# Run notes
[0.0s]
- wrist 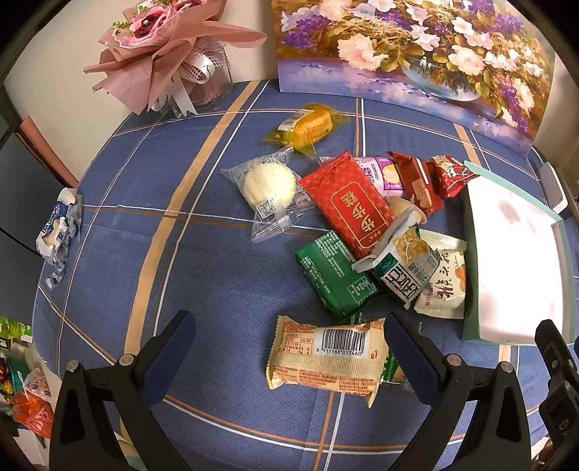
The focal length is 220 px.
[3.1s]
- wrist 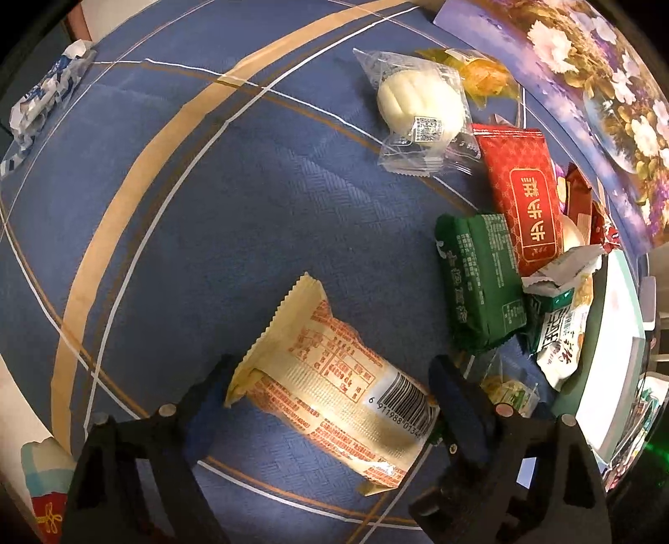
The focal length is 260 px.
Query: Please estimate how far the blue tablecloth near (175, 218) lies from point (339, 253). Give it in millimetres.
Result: It comes to 92mm.
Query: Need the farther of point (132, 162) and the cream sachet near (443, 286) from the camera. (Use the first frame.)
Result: Point (132, 162) is the farther one.
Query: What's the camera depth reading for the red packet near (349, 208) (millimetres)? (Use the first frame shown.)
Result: Close to 201mm.
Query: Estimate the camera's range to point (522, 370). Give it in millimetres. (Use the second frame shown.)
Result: It's 143mm away.
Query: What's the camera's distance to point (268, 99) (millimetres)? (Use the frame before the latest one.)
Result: 356mm from the camera.
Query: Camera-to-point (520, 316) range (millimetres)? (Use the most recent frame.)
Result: I'd estimate 119mm.
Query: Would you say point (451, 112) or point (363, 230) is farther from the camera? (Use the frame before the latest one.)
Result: Point (451, 112) is further away.
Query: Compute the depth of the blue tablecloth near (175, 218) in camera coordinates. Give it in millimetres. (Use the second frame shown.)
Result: About 117mm.
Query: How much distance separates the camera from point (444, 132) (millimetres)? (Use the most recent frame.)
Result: Approximately 116mm.
